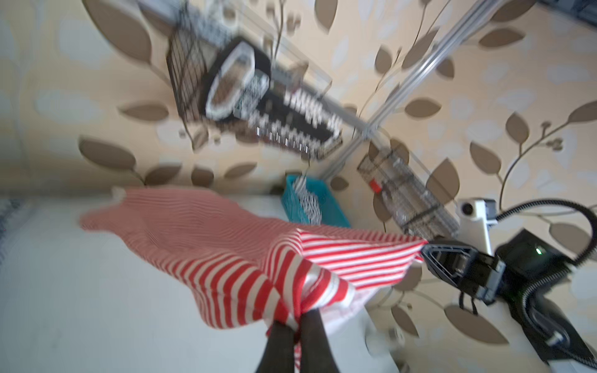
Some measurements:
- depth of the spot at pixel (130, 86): 16in.
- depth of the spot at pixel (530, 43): 23in.
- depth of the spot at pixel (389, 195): 30in.
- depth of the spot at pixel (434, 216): 27in.
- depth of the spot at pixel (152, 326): 15in.
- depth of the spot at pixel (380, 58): 24in.
